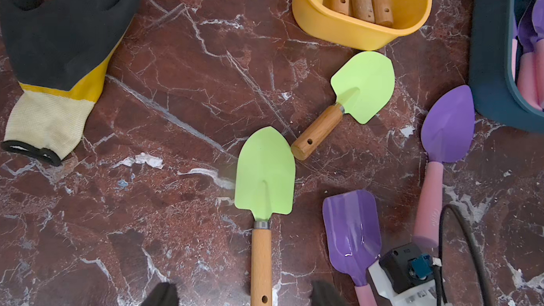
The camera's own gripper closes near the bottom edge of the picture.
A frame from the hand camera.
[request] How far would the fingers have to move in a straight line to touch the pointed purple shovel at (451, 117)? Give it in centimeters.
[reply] 39.6 centimetres
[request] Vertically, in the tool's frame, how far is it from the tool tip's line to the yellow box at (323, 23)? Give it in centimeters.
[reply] up: 7.0 centimetres
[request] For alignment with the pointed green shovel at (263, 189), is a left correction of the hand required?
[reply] no
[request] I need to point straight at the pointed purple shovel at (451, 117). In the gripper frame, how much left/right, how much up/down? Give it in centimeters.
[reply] right: 28.4 centimetres, down: 4.0 centimetres
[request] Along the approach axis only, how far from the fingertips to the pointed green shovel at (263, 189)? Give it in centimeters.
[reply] 19.6 centimetres
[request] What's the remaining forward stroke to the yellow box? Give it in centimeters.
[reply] 27.5 centimetres
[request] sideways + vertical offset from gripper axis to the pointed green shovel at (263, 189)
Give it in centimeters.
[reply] right: 2.5 centimetres, down: 9.6 centimetres
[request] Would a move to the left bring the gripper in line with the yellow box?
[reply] no
